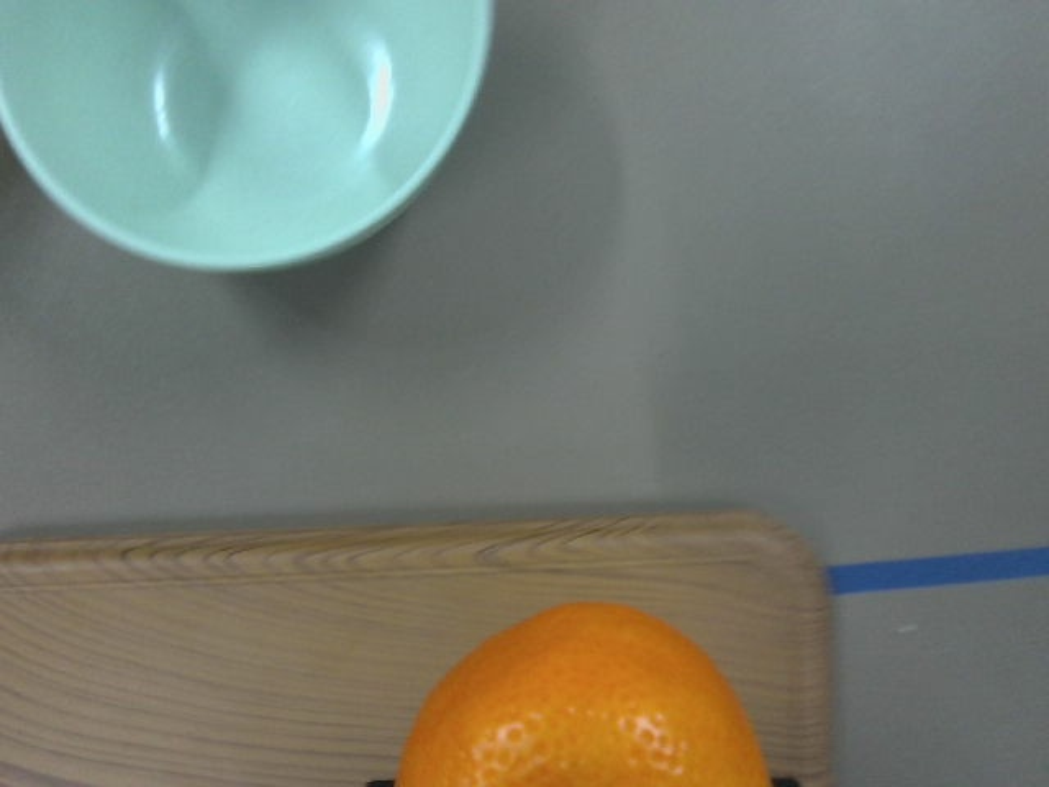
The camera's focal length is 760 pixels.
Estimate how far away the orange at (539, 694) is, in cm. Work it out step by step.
Real size ≈ 6.3 cm
Edge pixels: (430, 694), (733, 694)
Size in pixels = 733 - 430 = 303 px
Distance = focal length · real size / size in pixels = 760 · 6.3 / 303 = 15.8 cm
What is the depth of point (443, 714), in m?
0.15
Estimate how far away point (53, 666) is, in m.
0.25
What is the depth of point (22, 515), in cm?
26.3
